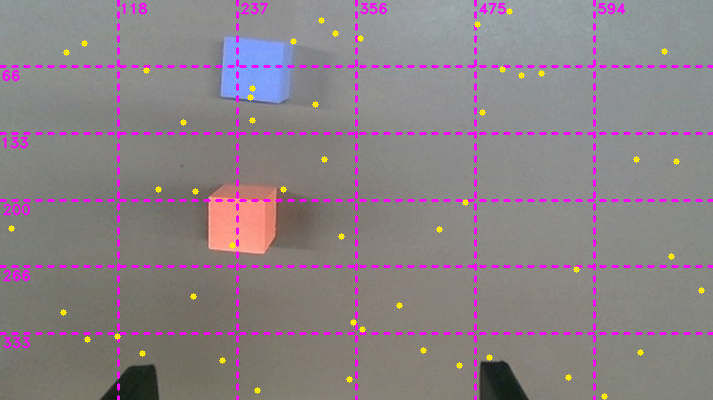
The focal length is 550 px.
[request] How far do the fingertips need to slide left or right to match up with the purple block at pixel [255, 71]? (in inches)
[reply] 3.4 inches left.
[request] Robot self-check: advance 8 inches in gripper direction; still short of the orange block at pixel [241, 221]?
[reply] Yes.
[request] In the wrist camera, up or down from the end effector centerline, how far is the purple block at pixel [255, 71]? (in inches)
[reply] 4.6 inches up.
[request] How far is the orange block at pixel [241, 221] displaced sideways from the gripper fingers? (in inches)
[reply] 4.3 inches left.
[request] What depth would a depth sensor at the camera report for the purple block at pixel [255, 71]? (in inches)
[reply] 21.6 inches.
